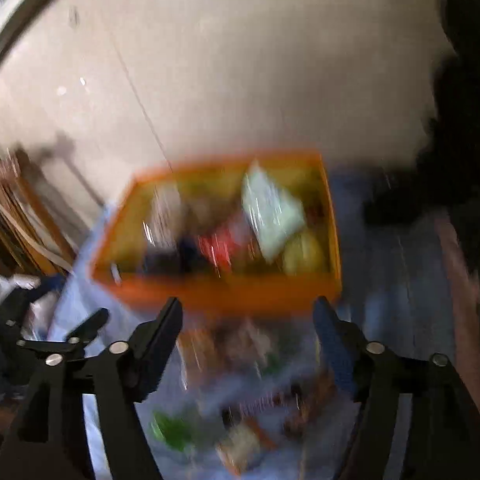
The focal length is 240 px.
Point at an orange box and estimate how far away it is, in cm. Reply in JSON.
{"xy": [276, 294], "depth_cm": 25.0}
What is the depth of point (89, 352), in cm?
32.3
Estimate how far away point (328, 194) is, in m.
0.271
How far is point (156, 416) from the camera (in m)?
0.244
